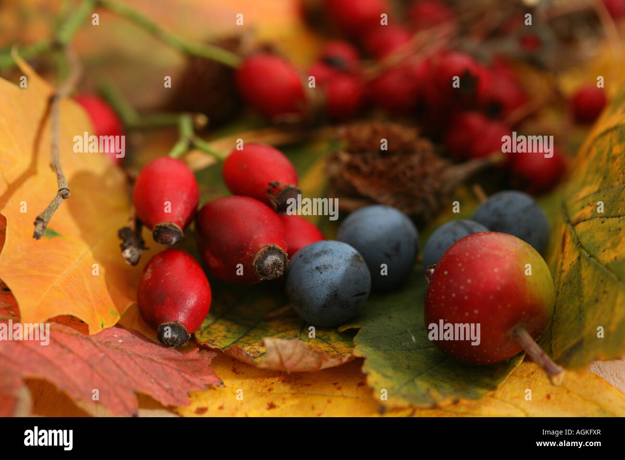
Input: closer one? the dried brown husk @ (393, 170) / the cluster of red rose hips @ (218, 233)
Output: the cluster of red rose hips
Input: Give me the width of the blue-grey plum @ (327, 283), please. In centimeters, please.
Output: 1.5 cm
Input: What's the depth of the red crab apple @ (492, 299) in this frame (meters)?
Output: 0.121 m
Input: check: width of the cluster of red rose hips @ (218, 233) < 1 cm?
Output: no
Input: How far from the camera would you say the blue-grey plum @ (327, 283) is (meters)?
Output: 0.135 m
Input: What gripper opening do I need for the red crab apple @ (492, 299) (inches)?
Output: 0.9 in
